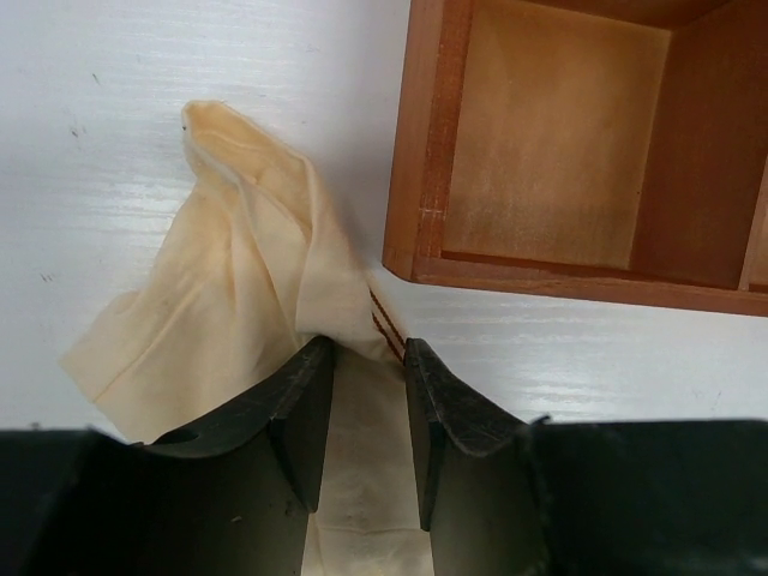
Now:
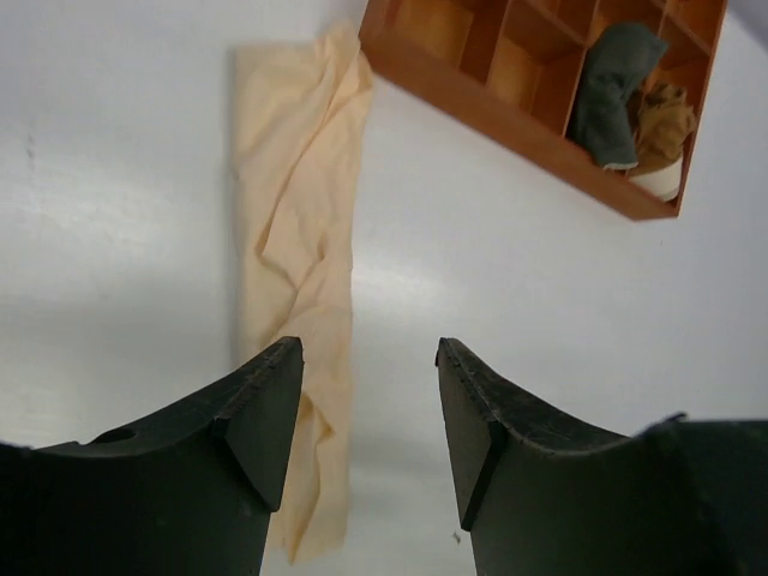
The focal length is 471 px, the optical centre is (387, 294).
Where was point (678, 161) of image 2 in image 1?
out of view
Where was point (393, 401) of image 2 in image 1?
out of view
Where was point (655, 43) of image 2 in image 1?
out of view
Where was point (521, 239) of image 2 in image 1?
out of view
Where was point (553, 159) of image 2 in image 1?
out of view
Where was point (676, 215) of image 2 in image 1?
out of view
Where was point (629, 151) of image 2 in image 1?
out of view
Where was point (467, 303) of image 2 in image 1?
out of view
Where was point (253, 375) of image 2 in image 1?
on the gripper
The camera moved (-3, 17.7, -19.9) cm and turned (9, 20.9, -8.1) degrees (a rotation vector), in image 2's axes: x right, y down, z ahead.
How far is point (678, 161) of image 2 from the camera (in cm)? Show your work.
In image 1: out of view, so can't triangulate
Depth: about 43.6 cm
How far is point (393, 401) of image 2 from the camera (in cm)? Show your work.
In image 1: out of view, so can't triangulate
Depth: about 37.1 cm
